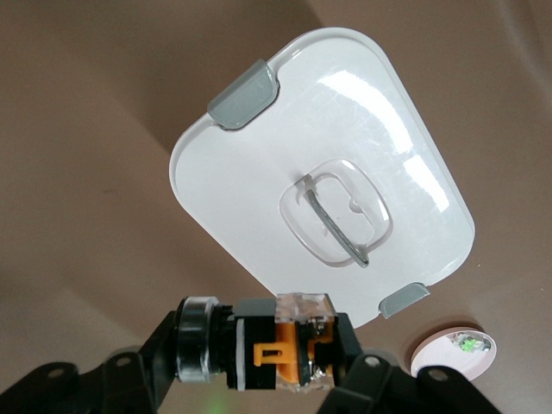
whether the point at (479,237) is farther from the viewer than the point at (512,33)
=> Yes.
What's farther from the viewpoint: the point at (199,39) or the point at (167,226)?
=> The point at (167,226).
What depth does the camera see the point at (42,260) at?
=> ~52.2 cm.
